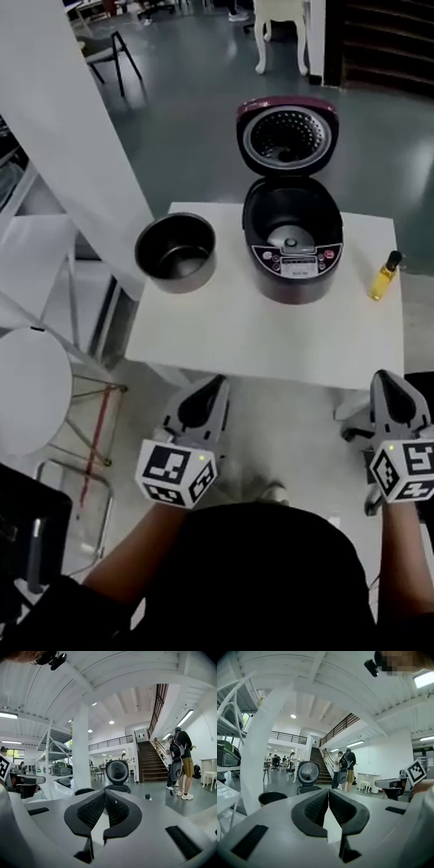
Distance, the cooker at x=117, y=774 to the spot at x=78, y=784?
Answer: 0.75 meters.
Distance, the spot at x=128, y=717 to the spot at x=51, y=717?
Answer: 6.10 meters.
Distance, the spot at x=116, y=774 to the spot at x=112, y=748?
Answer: 5.90 meters.
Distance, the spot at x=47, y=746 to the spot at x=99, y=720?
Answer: 6.24 meters.
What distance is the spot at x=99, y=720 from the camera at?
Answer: 5.73 meters.
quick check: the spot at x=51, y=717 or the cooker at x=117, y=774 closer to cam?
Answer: The cooker at x=117, y=774.
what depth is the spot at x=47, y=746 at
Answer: 0.72 meters.
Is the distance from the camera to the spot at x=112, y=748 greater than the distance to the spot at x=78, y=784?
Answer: Yes.
